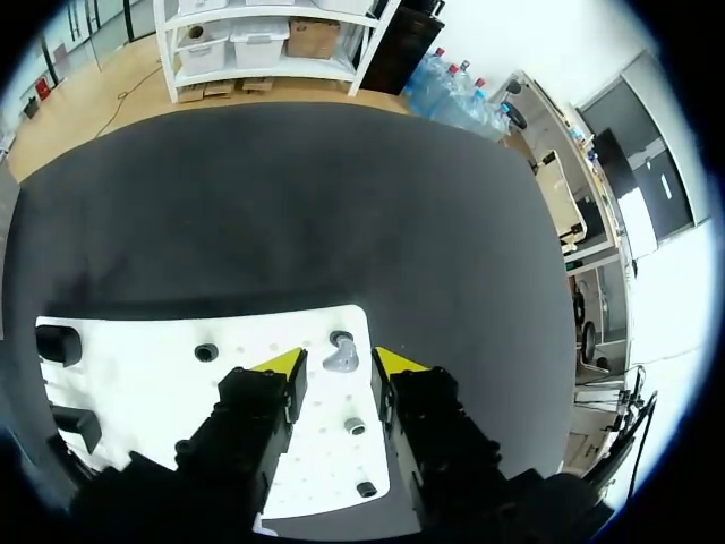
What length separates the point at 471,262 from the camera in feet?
0.651

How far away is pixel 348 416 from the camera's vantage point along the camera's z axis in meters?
0.127

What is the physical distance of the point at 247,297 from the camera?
0.454ft

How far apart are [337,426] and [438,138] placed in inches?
11.43

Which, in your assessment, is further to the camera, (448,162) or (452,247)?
(448,162)

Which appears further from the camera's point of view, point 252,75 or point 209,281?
point 252,75

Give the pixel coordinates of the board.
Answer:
(148, 397)

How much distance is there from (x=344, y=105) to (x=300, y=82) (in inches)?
56.53

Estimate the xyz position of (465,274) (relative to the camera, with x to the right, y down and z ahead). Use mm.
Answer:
(103, 9, 192)

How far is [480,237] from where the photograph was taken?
21.1cm

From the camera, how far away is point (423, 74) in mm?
1154

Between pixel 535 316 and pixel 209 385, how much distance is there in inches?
12.63

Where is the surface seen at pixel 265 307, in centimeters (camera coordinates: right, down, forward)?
(-5.0, 2.7, 14.0)

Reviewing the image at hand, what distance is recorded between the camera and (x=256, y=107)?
17.7cm

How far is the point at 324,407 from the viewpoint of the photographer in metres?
0.126

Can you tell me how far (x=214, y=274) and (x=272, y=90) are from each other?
1483mm

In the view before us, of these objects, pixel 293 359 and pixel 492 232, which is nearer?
pixel 293 359

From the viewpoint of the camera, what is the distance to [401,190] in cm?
19.4

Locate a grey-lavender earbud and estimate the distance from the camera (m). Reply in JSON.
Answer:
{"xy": [341, 357], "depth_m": 0.106}
